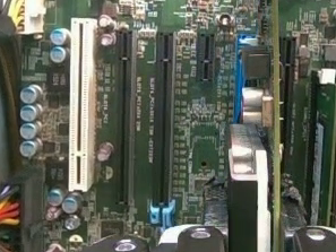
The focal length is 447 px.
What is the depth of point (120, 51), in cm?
22.3
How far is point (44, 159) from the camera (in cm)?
23.0
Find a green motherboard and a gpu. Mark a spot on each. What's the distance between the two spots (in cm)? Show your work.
Green motherboard: at (172, 68), depth ≈ 22.8 cm
Gpu: at (251, 202), depth ≈ 12.2 cm
Difference across the image ≈ 5.0 cm
Depth difference = 22.8 - 12.2 = 10.6 cm
Straight-line distance = √(difference across the image² + depth difference²) = √(5.0² + 10.6²) = 11.7 cm
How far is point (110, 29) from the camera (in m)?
0.226
